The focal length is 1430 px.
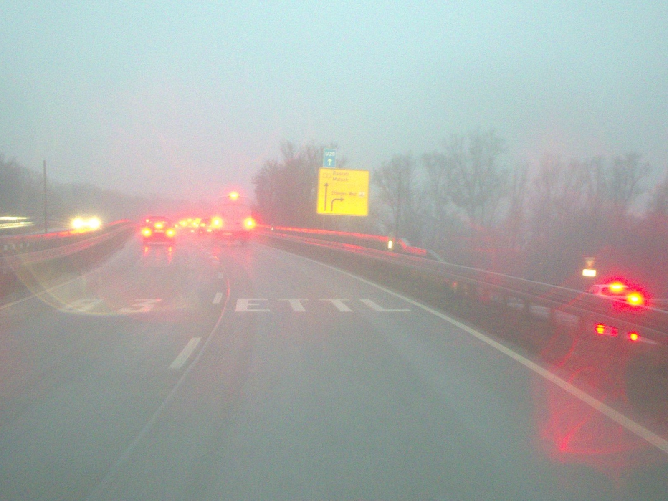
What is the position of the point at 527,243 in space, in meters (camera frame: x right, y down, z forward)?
(10.21, -0.37, 75.48)

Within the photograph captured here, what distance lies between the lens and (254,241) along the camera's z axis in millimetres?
69388

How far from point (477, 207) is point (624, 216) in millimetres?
9946

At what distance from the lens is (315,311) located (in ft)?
228

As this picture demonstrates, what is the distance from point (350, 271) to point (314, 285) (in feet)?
6.21

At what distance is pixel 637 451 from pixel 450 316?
59.4 m

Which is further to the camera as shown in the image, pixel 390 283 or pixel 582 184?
pixel 582 184

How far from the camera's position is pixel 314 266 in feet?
228

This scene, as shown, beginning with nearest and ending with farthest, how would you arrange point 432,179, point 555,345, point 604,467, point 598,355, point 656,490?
1. point 656,490
2. point 604,467
3. point 598,355
4. point 555,345
5. point 432,179

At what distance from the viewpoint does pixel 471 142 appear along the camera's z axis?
226 ft

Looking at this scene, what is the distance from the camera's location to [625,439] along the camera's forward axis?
34.3 ft

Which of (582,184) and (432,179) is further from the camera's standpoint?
(582,184)

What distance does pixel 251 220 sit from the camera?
228 feet

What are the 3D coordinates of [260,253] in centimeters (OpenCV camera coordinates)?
(-357, 12, 6934)

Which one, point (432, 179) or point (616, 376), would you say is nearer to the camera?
point (616, 376)

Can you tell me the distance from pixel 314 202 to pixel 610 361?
179 ft

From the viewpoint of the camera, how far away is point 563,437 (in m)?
10.2

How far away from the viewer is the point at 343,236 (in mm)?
69480

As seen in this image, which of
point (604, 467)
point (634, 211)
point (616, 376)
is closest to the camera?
point (604, 467)

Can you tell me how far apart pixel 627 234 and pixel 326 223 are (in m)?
16.6

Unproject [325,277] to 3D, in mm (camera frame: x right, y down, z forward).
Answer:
(-392, 1324, 69502)

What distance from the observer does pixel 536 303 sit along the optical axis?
75.4 metres

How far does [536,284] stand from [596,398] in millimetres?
63496
